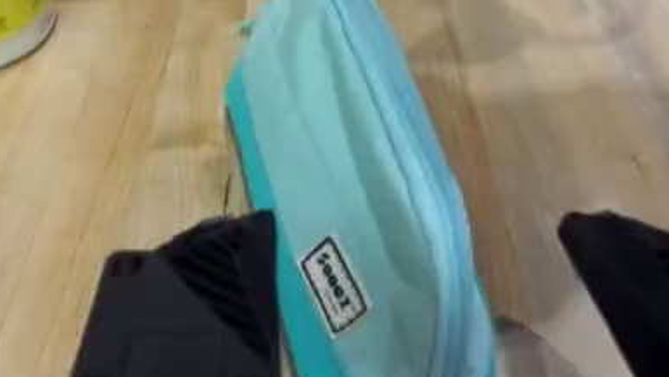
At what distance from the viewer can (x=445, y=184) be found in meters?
0.196

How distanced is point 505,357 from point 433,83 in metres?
0.172

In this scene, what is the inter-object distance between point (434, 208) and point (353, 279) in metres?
0.045

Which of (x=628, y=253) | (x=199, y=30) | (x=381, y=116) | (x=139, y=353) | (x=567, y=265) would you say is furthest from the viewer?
(x=199, y=30)

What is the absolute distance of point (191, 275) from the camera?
145mm

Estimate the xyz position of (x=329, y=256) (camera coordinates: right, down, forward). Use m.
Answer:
(-0.002, 0.025, 0.228)

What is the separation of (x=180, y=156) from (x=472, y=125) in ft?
0.528

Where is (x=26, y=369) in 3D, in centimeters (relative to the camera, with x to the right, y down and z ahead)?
(-12.7, 7.5, 25.2)

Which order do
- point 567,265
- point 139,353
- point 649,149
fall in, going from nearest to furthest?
point 139,353 < point 567,265 < point 649,149

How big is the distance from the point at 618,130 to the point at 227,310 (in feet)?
0.939

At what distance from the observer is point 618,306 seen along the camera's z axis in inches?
7.11

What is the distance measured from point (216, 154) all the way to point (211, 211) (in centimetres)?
4.0

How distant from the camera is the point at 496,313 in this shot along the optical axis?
10.93 inches

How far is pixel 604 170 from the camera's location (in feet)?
1.098

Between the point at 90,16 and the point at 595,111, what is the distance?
0.324 meters

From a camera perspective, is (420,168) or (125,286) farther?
(420,168)

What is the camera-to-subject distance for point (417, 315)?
209 millimetres

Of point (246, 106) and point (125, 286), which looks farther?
point (246, 106)

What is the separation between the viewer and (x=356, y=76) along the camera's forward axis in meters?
0.227

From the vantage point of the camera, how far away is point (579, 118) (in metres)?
0.360

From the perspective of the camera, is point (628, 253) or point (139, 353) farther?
point (628, 253)

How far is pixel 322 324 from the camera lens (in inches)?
9.05

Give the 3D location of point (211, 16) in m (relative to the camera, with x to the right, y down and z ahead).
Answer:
(-0.083, -0.116, 0.418)
